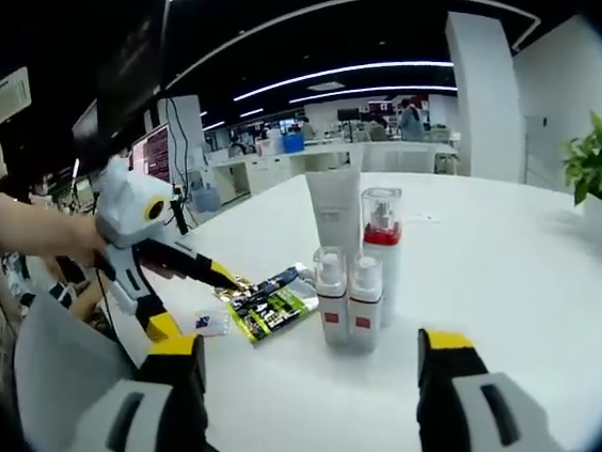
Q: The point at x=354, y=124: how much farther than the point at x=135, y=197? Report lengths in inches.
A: 168.2
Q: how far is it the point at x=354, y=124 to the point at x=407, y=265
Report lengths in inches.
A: 187.8
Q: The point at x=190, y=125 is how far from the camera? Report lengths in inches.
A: 165.1
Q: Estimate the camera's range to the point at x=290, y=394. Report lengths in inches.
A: 7.3
